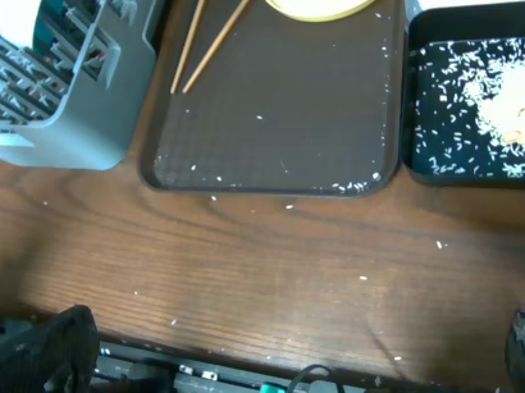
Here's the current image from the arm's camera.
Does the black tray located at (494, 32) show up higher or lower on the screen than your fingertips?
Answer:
higher
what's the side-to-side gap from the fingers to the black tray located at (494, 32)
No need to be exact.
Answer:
0.20 m to the right
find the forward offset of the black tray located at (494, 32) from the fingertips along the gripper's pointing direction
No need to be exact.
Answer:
0.38 m
